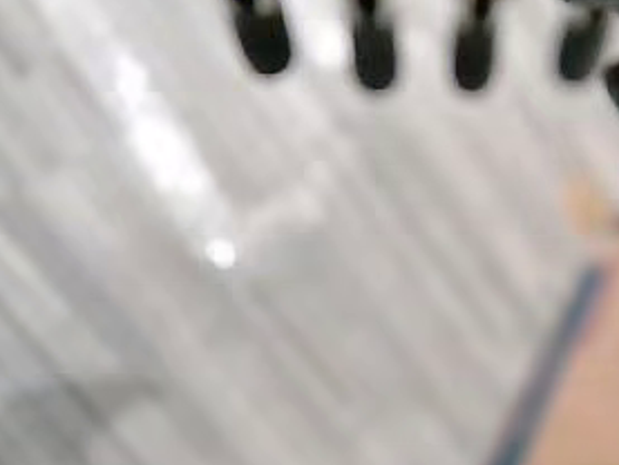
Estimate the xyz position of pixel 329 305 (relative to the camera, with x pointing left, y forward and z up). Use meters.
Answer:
(-0.023, 0.703, -0.076)

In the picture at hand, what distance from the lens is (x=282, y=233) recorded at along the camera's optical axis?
0.70m

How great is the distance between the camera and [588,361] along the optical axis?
0.76 meters

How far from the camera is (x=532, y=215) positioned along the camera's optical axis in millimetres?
924

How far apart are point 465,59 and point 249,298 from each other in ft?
1.69

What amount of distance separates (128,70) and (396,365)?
40.3cm

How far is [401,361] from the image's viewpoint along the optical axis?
0.73m

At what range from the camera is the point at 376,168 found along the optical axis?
800 millimetres

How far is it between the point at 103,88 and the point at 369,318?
0.35m

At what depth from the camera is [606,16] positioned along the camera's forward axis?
0.12 m

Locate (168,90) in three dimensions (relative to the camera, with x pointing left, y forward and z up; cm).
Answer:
(13.4, 67.6, 13.9)

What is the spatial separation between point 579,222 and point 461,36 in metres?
0.91

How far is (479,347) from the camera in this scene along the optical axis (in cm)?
79.6

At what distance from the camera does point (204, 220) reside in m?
0.65

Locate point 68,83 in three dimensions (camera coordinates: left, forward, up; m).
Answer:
(0.208, 0.619, 0.131)

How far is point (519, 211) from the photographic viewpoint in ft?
2.99
